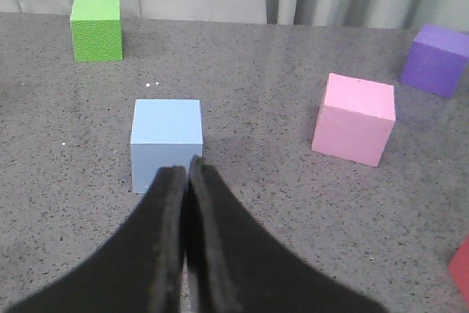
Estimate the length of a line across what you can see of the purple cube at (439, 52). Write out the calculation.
Real size ≈ 8.0 cm
Endpoints: (426, 90), (448, 29)
Apparent size = √((448 - 426)² + (90 - 29)²) = 65 px
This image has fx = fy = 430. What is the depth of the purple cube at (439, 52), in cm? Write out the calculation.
Distance from the camera = focal length × real size / apparent size = 430 × 8.0 / 65 = 52.9 cm
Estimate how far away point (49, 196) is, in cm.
38.6
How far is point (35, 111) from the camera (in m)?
0.48
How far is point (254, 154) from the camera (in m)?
0.44
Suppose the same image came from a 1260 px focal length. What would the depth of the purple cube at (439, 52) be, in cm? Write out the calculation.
Distance from the camera = focal length × real size / apparent size = 1260 × 8.0 / 65 = 155.1 cm
